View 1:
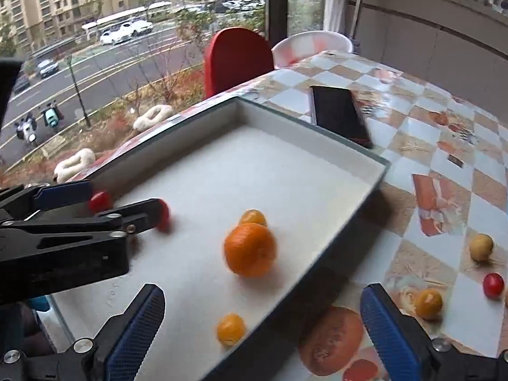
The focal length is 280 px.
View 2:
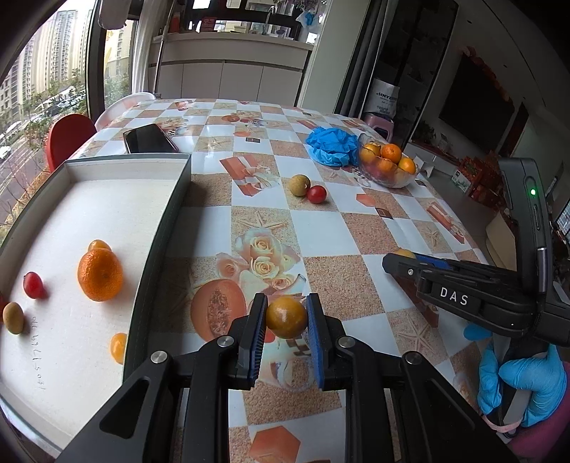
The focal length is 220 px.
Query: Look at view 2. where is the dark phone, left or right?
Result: left
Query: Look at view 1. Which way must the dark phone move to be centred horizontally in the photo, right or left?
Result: left
